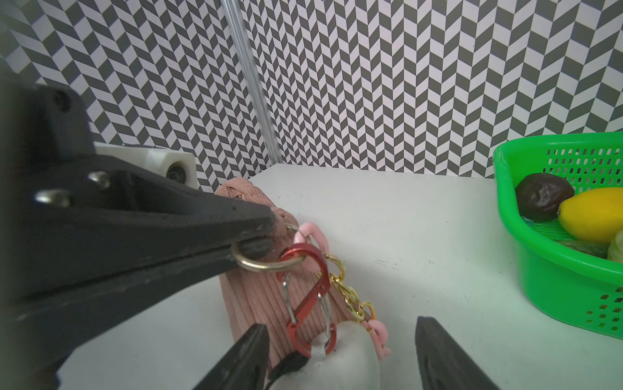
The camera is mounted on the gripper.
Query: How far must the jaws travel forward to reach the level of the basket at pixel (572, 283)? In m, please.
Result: 0.062 m
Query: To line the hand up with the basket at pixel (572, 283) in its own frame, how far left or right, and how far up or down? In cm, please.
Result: right 18.8 cm and down 3.8 cm
